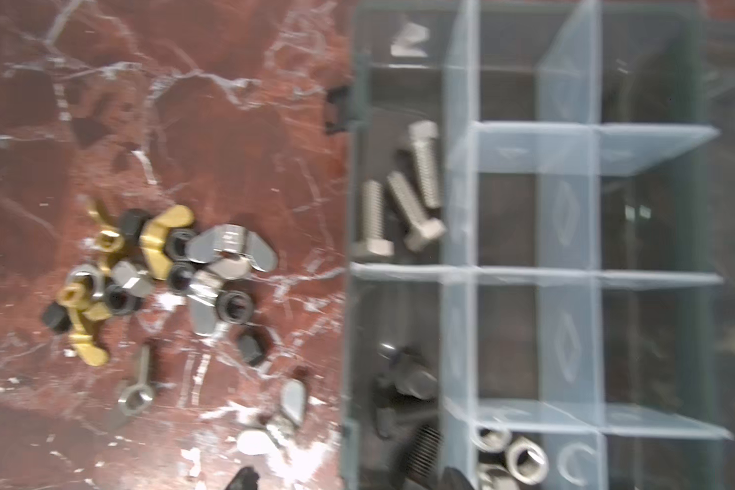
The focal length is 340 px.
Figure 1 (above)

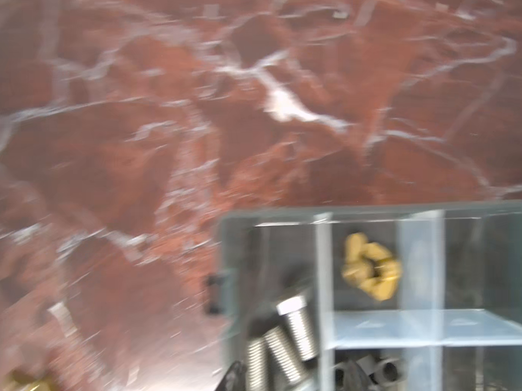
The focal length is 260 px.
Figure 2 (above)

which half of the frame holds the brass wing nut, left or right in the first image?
left
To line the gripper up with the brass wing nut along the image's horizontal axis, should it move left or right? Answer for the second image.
right
